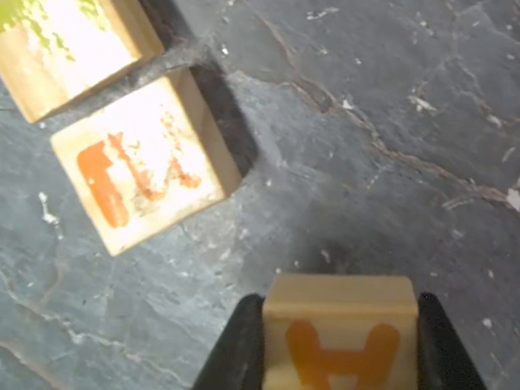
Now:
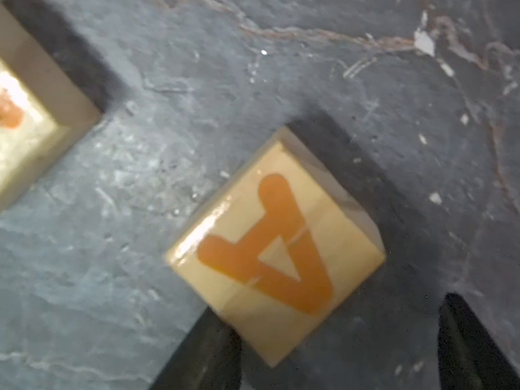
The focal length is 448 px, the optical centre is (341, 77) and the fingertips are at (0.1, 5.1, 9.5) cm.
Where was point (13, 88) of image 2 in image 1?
[199, 160]
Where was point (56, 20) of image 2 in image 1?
[228, 96]
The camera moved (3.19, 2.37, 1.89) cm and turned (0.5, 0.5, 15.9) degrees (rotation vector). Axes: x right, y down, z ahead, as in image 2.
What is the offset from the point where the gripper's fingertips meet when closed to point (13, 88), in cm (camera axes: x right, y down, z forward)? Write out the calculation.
In image 1: (199, 160)
Lens distortion: small
Without the rotation = (199, 160) rotated by (-0.5, -0.5, -15.9) degrees = (223, 201)
Parallax in x = 223 − 13 = 210 px
Pixels from centre = 223 − 341 = -118 px
Depth = (focal length × move right − pixels from centre × move ahead) ÷ parallax = (448 × 3.19 − (-118) × 1.89) ÷ 210 = (1429.12 − (-223.02)) ÷ 210 = 1652.14 ÷ 210 = 7.9 cm
Right of the camera = (x − centre x) × depth ÷ focal length = (13 − 341) × 7.9 ÷ 448 = -5.8 cm
Down from the camera = (y − centre y) × depth ÷ focal length = (88 − 77) × 7.9 ÷ 448 = 0.2 cm
Offset = (right, down, depth) − fingertips = (-5.8, 0.2, 7.9) − (0.1, 5.1, 9.5) = (-5.9, -4.9, -1.6) cm
Between the fingers? no
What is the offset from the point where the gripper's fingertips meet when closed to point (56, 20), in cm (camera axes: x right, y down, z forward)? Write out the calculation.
In image 1: (228, 96)
Lens distortion: small
Without the rotation = (228, 96) rotated by (-0.5, -0.5, -15.9) degrees = (234, 131)
Parallax in x = 234 − 56 = 178 px
Pixels from centre = 234 − 341 = -107 px
Depth = (focal length × move right − pixels from centre × move ahead) ÷ parallax = (448 × 3.19 − (-107) × 1.89) ÷ 178 = (1429.12 − (-202.23)) ÷ 178 = 1631.35 ÷ 178 = 9.2 cm
Right of the camera = (x − centre x) × depth ÷ focal length = (56 − 341) × 9.2 ÷ 448 = -5.9 cm
Down from the camera = (y − centre y) × depth ÷ focal length = (20 − 77) × 9.2 ÷ 448 = -1.2 cm
Offset = (right, down, depth) − fingertips = (-5.9, -1.2, 9.2) − (0.1, 5.1, 9.5) = (-6.0, -6.3, -0.3) cm
Between the fingers? no
